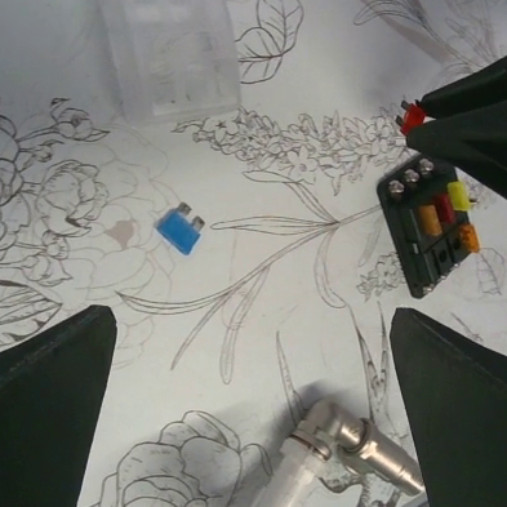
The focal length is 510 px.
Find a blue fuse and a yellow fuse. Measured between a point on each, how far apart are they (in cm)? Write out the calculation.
Blue fuse: pixel (181, 231), depth ≈ 24.1 cm
Yellow fuse: pixel (458, 195), depth ≈ 31.3 cm
Difference across the image ≈ 16.3 cm
Depth difference = 31.3 - 24.1 = 7.2 cm
Straight-line distance = √(difference across the image² + depth difference²) = √(16.3² + 7.2²) = 17.8 cm
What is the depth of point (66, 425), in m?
0.11
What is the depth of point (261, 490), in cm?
28.8
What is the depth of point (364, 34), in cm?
29.2
